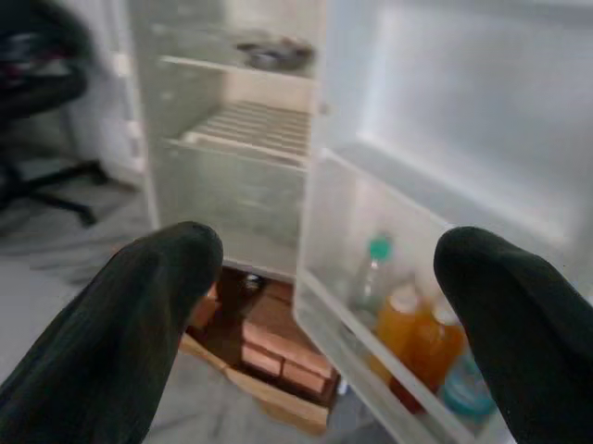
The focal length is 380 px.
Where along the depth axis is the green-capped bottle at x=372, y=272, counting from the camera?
52.3 cm
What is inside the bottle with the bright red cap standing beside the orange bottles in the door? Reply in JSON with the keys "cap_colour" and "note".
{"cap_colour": "green", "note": "The clear bottle beside the orange ones has a green cap, not a red one, and its contents are hard to make out."}
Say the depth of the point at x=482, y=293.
8.2 cm
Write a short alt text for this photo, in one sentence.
An open white cabinet with mostly bare shelves, bottles in its door and reddish-brown blocks in a box at the bottom.
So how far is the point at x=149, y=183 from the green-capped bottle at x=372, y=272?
51.0 cm
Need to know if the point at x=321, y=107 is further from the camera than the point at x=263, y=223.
No
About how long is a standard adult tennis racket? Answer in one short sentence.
A standard adult tennis racket is about 69 centimetres (27 inches) long.
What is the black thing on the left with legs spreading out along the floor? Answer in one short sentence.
It is an office chair.
